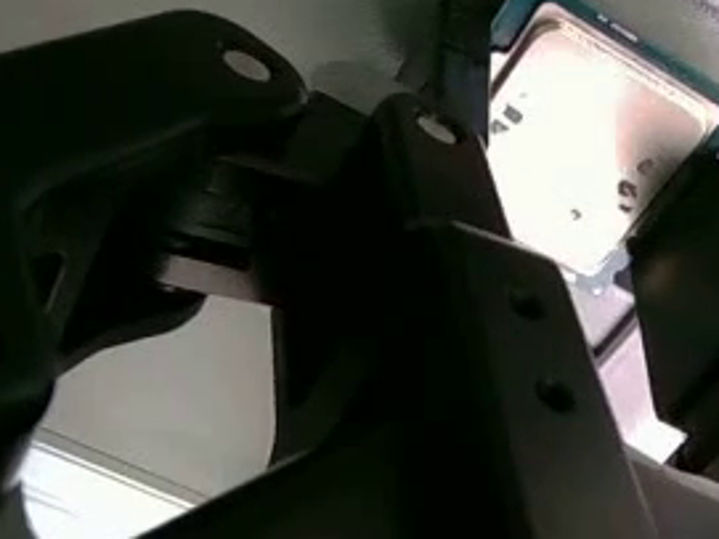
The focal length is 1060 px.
The cpu at [590, 123] lies at roughly 6 in from the camera.
Of the pair the surface at [269, 524] and the surface at [428, 211], the one farther out is the surface at [428, 211].
As far as I can tell, the surface at [46, 476] is 9 in from the camera.
A straight line from the cpu at [590, 123] to the surface at [428, 211] would be 2 in long.
The distance of the surface at [131, 495] from the surface at [269, 524] is about 6 in.
